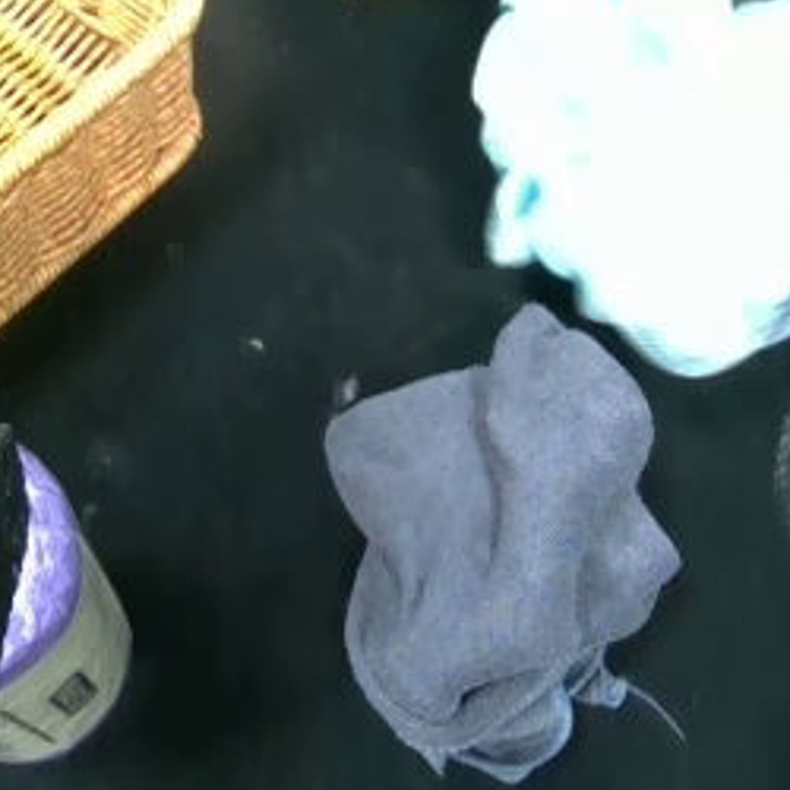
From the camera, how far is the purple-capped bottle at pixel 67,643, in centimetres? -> 22.0 centimetres
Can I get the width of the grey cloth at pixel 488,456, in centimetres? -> 9.5 centimetres
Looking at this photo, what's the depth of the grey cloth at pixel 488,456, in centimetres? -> 28.7 centimetres
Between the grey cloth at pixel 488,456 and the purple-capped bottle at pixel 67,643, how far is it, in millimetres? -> 129 millimetres
